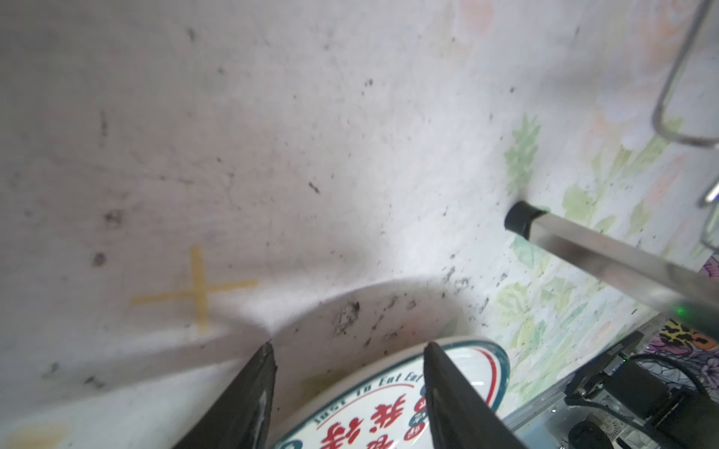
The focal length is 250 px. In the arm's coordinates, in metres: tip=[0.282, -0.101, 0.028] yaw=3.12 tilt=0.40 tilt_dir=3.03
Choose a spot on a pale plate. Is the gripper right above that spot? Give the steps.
Pale plate: pixel (370, 412)
Where the gripper would land: (335, 320)
Error right in the image ≈ 0.011 m
Error up in the image ≈ -0.052 m
Image right, in the arm's axes = (cos(yaw), sin(yaw)) = (cos(3.12), sin(3.12)) = (-1.000, 0.022)
Image up, in the arm's axes = (-sin(yaw), cos(yaw)) = (-0.022, -1.000)
Move = error right × image right + error up × image up = 0.011 × (-1.000, 0.022) + (-0.052) × (-0.022, -1.000) = (-0.010, 0.052) m
Goal = tip + move = (0.282, -0.101) + (-0.010, 0.052) = (0.272, -0.049) m
Distance to move = √((-0.010)² + 0.052²) = 0.053 m
Lined up (within 0.02 m)? 0.053 ≥ 0.02, so no
